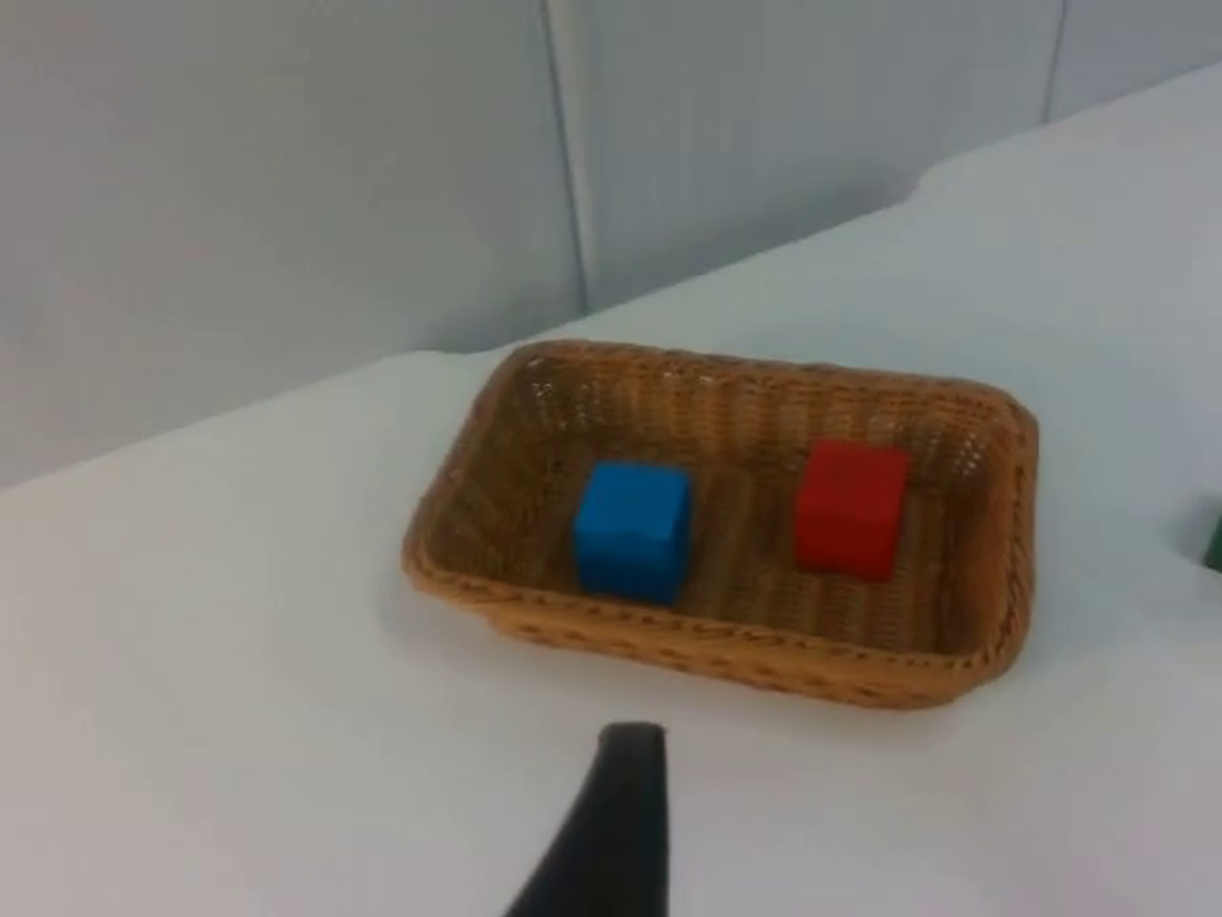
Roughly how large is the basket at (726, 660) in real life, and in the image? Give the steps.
Physical size ≈ 29.4 cm
Edges: (429, 487), (1034, 557)
Size in pixels = sqrt((1034 - 429)^2 + (557 - 487)^2) = 609 px
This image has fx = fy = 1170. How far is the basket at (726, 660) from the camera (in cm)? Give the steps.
Distance from the camera = focal length * physical size / size in pixels = 1170 * 29.4 / 609 = 56.5 cm
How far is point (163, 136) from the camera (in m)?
0.624
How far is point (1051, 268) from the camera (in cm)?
79.5
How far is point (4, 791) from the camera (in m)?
0.565
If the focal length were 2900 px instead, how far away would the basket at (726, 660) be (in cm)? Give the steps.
Distance from the camera = focal length * physical size / size in pixels = 2900 * 29.4 / 609 = 140.0 cm
